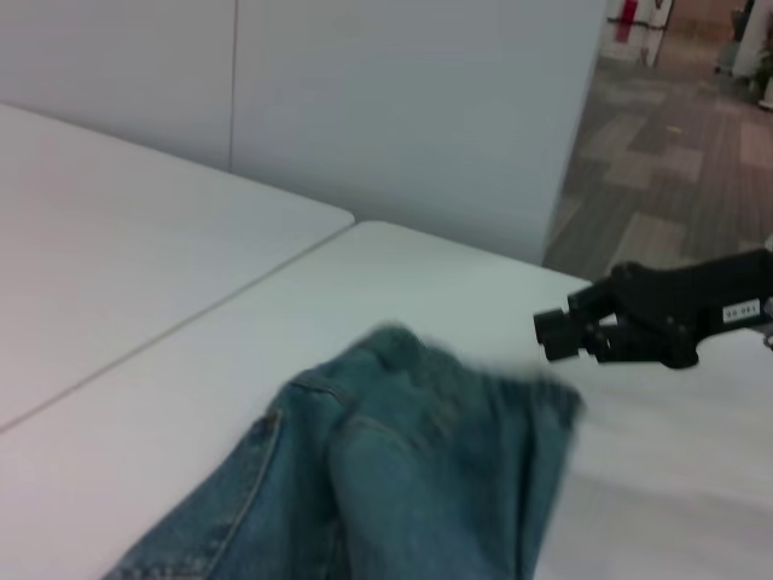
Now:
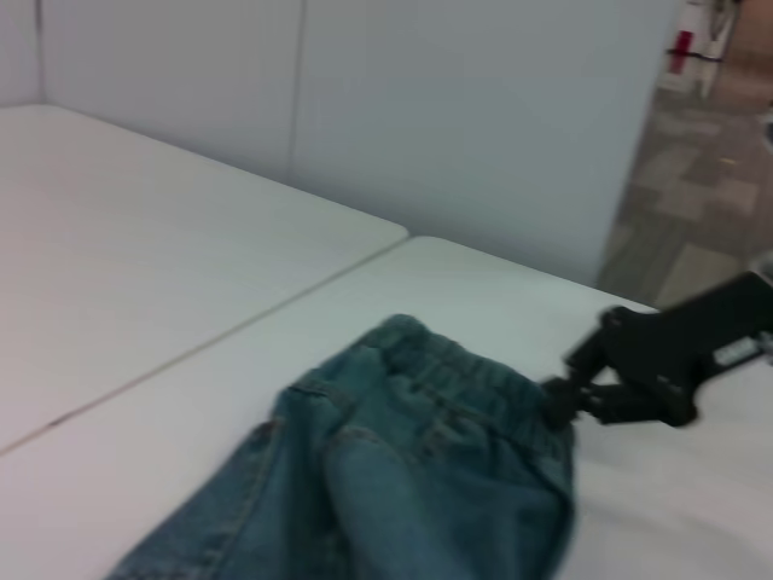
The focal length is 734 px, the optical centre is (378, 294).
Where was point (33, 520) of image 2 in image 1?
out of view
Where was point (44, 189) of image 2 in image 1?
out of view
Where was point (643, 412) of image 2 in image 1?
moved
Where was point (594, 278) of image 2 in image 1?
[541, 256]
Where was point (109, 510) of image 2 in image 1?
[47, 525]
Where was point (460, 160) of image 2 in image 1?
[404, 142]
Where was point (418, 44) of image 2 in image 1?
[356, 25]
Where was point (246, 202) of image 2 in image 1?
[188, 192]
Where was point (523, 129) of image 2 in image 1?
[465, 110]
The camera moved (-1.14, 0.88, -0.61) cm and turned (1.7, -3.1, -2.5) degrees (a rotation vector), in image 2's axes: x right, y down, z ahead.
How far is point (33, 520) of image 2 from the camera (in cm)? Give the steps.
In image 1: out of view, so can't triangulate
Depth ≈ 36.7 cm
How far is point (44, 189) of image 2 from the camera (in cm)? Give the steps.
In image 1: out of view, so can't triangulate
Depth ≈ 77.0 cm
